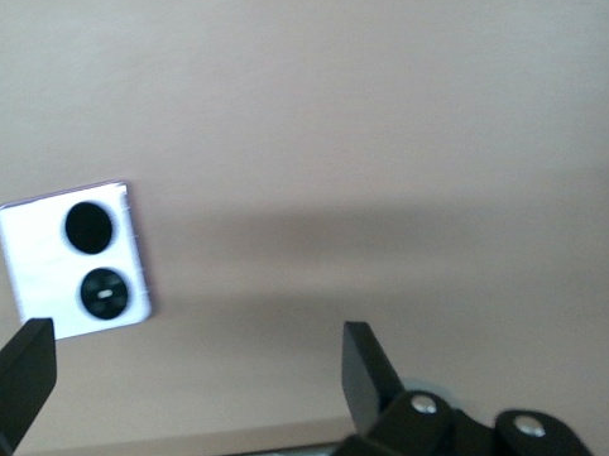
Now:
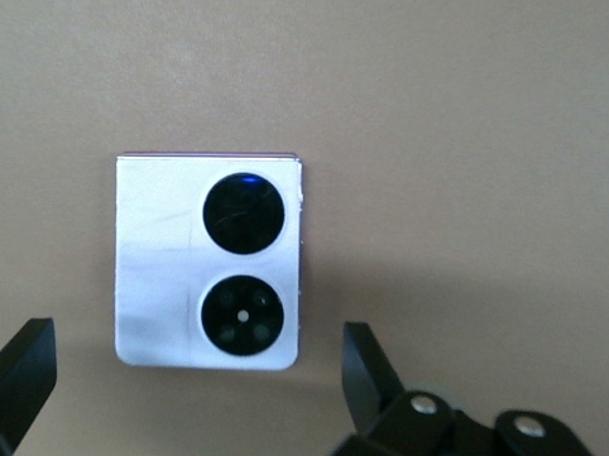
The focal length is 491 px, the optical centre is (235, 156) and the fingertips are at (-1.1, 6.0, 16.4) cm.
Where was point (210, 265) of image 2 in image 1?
[76, 266]
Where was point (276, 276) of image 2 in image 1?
[119, 263]
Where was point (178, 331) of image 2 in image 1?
[68, 313]
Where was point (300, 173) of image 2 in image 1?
[123, 190]
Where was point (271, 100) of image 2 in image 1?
[94, 146]
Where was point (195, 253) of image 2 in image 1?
[64, 261]
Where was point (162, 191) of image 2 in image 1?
[32, 225]
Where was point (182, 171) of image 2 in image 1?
[43, 208]
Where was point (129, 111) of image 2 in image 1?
out of view
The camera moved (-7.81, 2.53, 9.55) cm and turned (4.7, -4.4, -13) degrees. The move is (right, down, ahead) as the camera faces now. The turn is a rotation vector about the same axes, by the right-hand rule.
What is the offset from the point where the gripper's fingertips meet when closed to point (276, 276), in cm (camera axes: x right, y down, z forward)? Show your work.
In image 1: (119, 263)
Lens distortion: small
Corrected for the turn = (119, 263) rotated by (-4.7, 4.4, 13) degrees = (131, 279)
Shift in x = 131 - 276 = -145 px
Pixels from centre = 131 - 235 = -104 px
Depth = (focal length * move right - pixels from centre * move ahead) / shift = (491 * (-7.81) - (-104) * 9.55) / (-145) = (-3834.71 - (-993.2)) / (-145) = -2841.51 / (-145) = 19.6 cm
Right of the camera = (x - centre x) * depth / focal length = (276 - 235) * 19.6 / 491 = 1.6 cm
Down from the camera = (y - centre y) * depth / focal length = (276 - 156) * 19.6 / 491 = 4.8 cm
From the fingertips = (right, down, depth) - fingertips = (1.6, 4.8, 19.6) - (-1.1, 6.0, 16.4) = (2.7, -1.2, 3.2) cm
Is that point where the fingertips would close? no
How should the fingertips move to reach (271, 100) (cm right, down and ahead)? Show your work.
In image 1: (94, 146)
Lens distortion: small
Corrected for the turn = (94, 146) rotated by (-4.7, 4.4, 13) degrees = (135, 159)
Shift in x = 135 - 271 = -136 px
Pixels from centre = 135 - 235 = -100 px
Depth = (focal length * move right - pixels from centre * move ahead) / shift = (491 * (-7.81) - (-100) * 9.55) / (-136) = (-3834.71 - (-955)) / (-136) = -2879.71 / (-136) = 21.2 cm
Right of the camera = (x - centre x) * depth / focal length = (271 - 235) * 21.2 / 491 = 1.6 cm
Down from the camera = (y - centre y) * depth / focal length = (100 - 156) * 21.2 / 491 = -2.4 cm
From the fingertips = (right, down, depth) - fingertips = (1.6, -2.4, 21.2) - (-1.1, 6.0, 16.4) = (2.7, -8.4, 4.8) cm
Is that point where the fingertips would close? no
